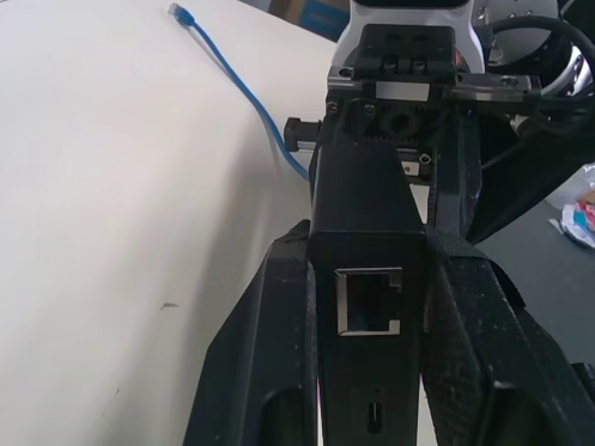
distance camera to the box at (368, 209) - 8.4 centimeters
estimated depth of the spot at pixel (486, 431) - 6.1 centimeters
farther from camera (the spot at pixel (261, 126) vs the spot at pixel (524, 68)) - the spot at pixel (261, 126)
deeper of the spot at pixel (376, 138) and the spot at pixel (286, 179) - the spot at pixel (286, 179)
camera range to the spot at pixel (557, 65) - 25.6 centimeters
